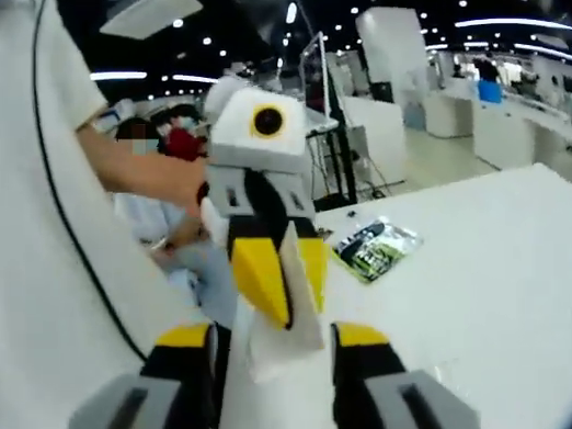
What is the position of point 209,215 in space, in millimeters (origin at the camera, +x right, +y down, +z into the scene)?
(-48, 0, 140)

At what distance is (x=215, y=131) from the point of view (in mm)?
156

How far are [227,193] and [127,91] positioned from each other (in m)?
5.71

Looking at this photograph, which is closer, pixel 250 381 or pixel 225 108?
pixel 225 108

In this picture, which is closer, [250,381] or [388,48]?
[250,381]

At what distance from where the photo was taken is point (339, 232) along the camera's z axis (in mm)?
465

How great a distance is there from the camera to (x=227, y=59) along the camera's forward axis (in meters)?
4.08

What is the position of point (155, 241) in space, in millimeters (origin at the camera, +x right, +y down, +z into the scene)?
(-502, 102, 776)

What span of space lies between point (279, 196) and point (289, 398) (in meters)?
0.23

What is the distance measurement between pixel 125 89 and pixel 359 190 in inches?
205.62

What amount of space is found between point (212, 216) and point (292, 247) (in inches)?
2.34

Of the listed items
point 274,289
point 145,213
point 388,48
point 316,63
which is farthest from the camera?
point 388,48

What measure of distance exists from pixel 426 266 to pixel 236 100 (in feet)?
1.20

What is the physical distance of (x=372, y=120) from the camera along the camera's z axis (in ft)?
5.68

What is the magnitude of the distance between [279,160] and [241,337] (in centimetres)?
26.5

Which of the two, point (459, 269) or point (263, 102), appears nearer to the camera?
point (263, 102)

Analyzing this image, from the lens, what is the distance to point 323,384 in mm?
217

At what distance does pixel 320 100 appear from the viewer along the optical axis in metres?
0.54

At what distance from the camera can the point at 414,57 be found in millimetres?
2997

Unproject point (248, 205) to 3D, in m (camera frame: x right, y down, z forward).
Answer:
(-0.024, -0.006, 0.145)

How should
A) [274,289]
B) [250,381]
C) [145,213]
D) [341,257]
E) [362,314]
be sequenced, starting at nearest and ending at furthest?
[274,289] < [250,381] < [362,314] < [341,257] < [145,213]

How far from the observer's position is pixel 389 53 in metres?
3.04

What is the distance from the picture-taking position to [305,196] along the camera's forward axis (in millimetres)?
175
